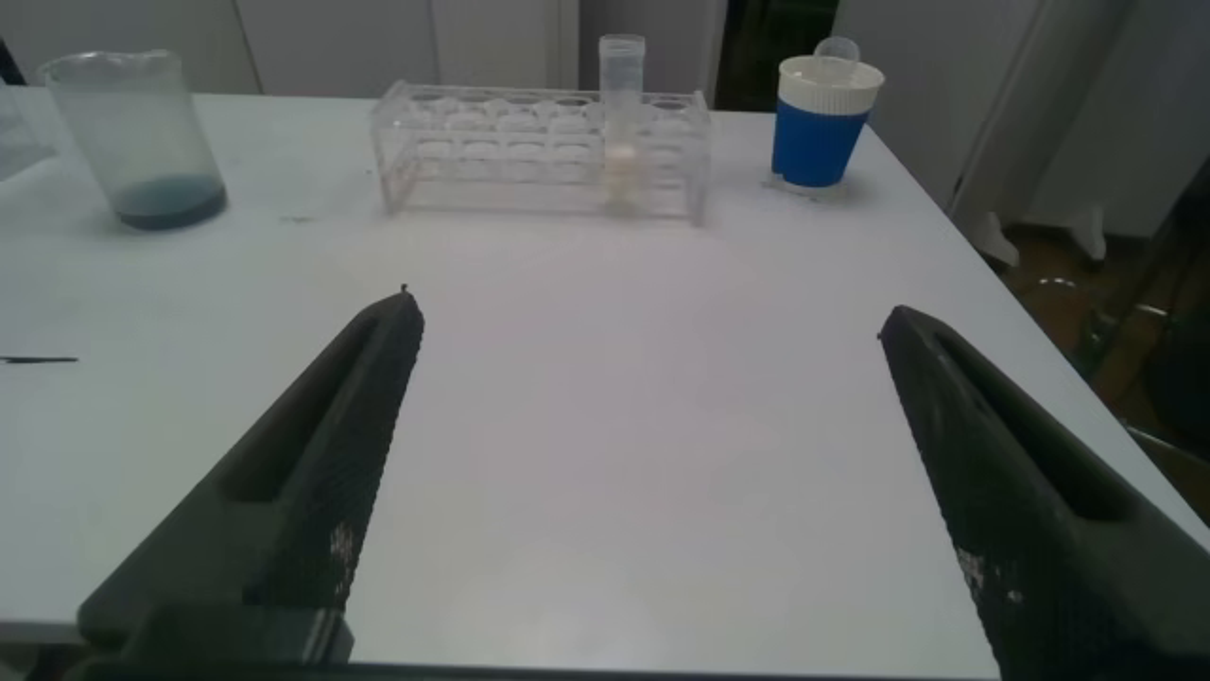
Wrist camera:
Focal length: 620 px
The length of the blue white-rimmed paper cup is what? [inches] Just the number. 3.7
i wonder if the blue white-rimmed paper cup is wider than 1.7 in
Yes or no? yes
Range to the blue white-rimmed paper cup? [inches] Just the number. 17.8
